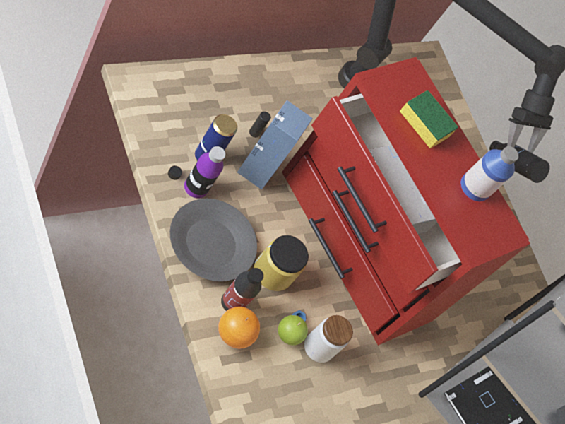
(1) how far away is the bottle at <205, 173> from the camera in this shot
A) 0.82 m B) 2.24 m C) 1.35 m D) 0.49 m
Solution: B
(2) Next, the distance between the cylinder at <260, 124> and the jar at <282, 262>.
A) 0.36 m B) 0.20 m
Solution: A
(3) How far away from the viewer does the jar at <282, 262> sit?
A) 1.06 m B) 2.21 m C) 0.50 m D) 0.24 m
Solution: B
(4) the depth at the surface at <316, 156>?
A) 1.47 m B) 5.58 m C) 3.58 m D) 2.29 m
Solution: D
